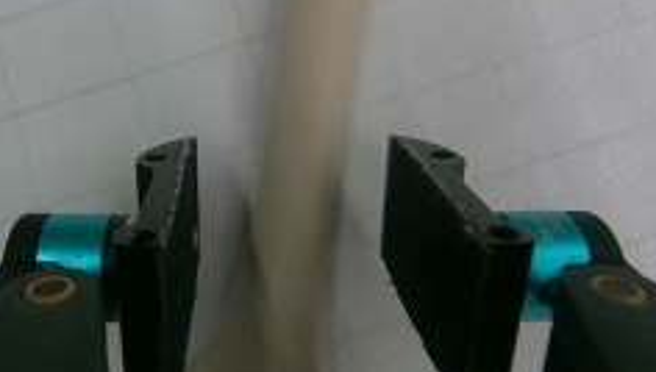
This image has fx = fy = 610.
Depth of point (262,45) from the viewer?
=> Around 11.6 centimeters.
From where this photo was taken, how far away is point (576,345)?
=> Around 6.7 centimeters.
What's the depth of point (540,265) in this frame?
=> Around 7.7 centimeters.
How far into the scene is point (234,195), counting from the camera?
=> Around 11.2 centimeters.
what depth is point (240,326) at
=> Around 9.4 centimeters.
